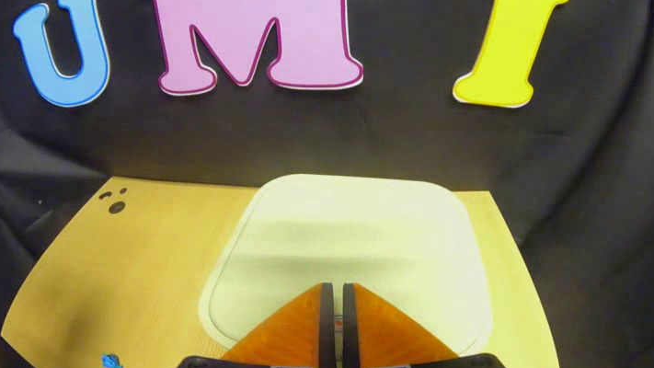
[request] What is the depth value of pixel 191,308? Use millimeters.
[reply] 451 millimetres
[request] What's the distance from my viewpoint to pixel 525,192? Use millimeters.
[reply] 623 millimetres
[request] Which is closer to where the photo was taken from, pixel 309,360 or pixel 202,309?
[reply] Pixel 309,360
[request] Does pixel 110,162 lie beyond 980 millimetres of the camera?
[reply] Nope
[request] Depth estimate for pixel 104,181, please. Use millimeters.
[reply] 763 millimetres
